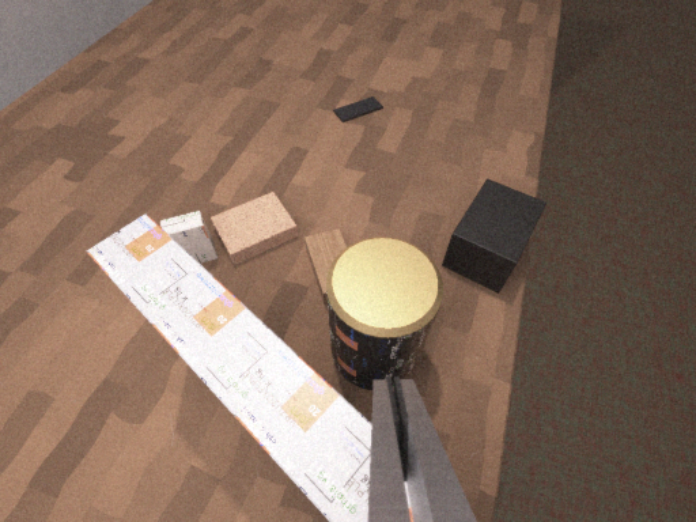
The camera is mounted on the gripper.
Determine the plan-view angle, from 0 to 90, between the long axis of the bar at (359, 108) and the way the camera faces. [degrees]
Approximately 61°
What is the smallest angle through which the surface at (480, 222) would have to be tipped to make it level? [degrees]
Approximately 0°
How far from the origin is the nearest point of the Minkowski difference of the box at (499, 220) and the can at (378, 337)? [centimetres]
Approximately 7.1 centimetres
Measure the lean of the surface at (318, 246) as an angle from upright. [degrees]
Approximately 90°
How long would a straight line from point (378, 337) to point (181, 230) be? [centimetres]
Approximately 21.0 centimetres
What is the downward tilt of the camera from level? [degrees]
Approximately 55°
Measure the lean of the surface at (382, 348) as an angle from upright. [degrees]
Approximately 0°
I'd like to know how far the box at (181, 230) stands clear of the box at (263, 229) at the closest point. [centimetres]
Approximately 0.7 centimetres
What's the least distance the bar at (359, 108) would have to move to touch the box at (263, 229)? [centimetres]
Approximately 15.5 centimetres
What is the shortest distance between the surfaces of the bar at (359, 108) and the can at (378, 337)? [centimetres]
Approximately 26.8 centimetres
